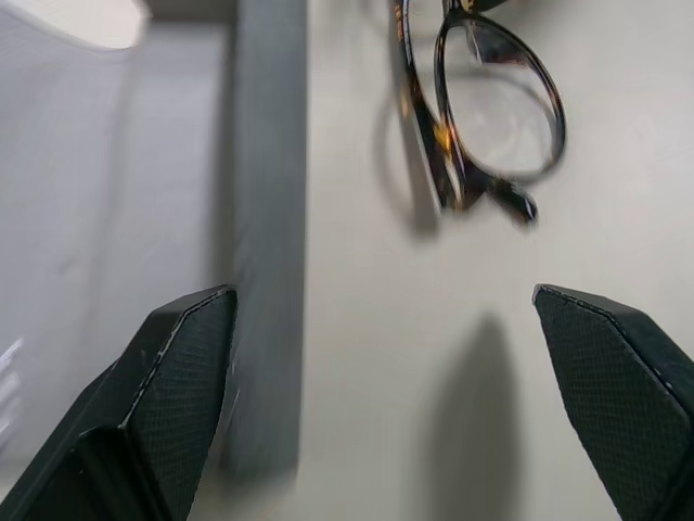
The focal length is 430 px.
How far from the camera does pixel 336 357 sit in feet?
0.363

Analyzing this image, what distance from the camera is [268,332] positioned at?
106 mm

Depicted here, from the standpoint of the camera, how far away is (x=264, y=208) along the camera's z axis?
0.124m

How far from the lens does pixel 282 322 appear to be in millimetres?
109

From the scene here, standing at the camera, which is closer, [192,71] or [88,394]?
[88,394]

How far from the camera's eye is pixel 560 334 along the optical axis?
91 millimetres

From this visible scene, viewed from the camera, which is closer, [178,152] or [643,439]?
[643,439]

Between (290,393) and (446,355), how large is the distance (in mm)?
41

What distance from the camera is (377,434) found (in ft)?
0.344

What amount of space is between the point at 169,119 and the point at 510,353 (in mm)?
132

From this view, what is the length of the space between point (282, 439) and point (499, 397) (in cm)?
5.4

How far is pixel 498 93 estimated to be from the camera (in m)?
0.137

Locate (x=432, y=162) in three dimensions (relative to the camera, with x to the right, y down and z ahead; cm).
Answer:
(2.6, -3.1, 13.2)

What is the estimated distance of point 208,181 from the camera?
136mm

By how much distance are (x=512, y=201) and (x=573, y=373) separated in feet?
0.184

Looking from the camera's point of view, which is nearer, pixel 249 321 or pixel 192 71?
pixel 249 321

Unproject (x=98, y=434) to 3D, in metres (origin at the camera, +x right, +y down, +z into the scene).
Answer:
(-0.033, 0.023, 0.055)

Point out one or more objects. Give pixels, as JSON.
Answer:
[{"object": "case wall", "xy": [266, 217]}]
